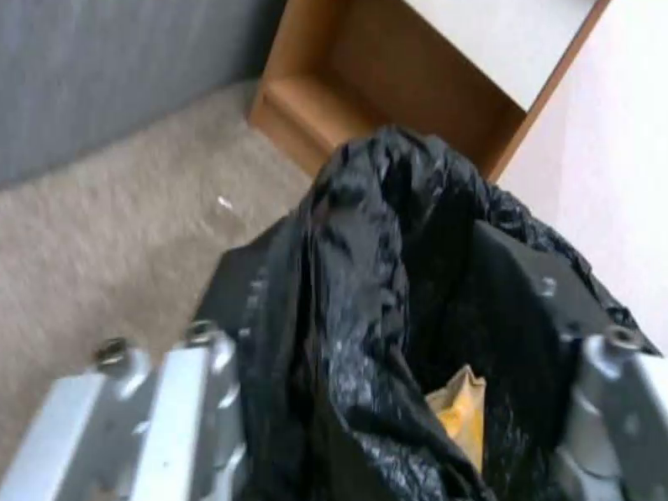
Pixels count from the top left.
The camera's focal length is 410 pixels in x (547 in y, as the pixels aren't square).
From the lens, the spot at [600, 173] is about 85.2 cm away.
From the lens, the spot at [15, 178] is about 42.4 cm away.
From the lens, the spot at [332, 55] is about 94.3 cm away.
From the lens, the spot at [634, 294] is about 89.8 cm away.
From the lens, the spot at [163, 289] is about 44.9 cm away.
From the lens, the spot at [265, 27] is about 78.9 cm away.
